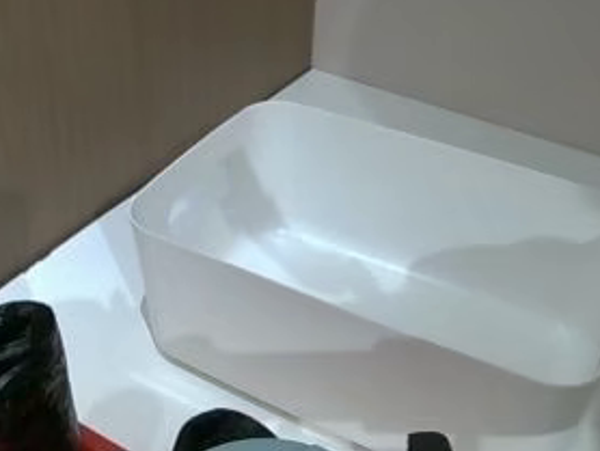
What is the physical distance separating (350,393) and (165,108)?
345 millimetres

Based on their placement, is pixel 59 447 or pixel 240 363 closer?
pixel 59 447

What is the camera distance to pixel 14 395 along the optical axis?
0.37 metres

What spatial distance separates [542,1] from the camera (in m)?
0.81

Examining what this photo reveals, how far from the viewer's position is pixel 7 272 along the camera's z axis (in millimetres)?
648

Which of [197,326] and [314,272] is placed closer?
[197,326]

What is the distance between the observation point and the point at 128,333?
62.2 centimetres

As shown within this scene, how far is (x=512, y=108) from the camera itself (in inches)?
34.81

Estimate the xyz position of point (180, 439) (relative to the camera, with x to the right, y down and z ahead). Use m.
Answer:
(-0.048, 0.085, 0.339)

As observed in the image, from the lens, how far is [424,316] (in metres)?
0.66

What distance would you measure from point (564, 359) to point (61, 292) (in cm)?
38.0

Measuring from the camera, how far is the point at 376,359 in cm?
48.4

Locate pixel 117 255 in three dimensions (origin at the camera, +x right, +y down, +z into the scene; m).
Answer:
(-0.151, 0.025, 0.694)

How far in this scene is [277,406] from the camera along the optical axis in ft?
1.86

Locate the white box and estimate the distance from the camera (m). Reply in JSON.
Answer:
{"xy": [406, 342], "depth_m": 0.461}

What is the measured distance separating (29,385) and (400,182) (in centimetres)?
36.0

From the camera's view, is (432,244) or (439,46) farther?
(439,46)

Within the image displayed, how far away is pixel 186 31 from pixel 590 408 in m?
0.44
